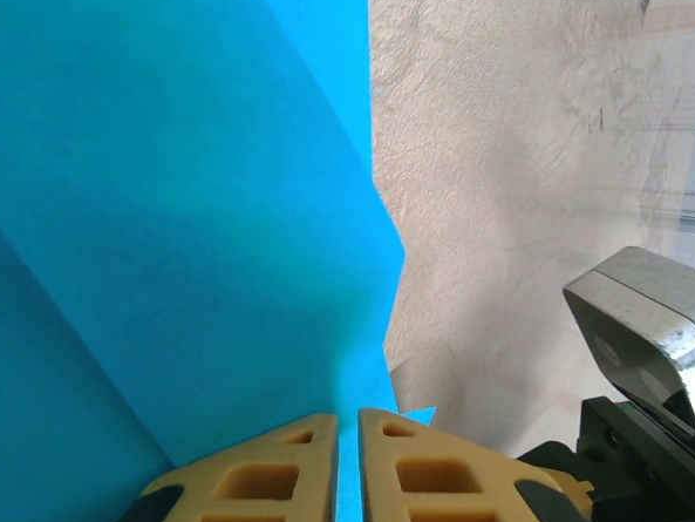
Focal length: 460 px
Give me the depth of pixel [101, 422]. 6.0 centimetres
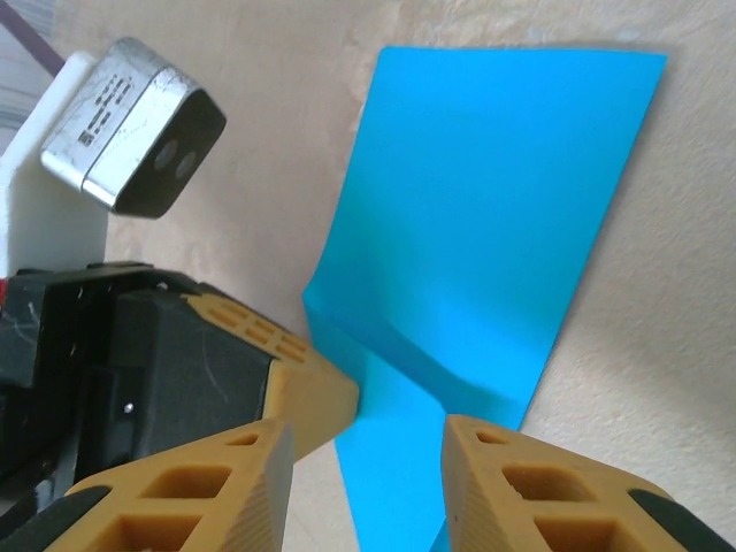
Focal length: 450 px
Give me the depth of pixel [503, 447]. 7.6 centimetres
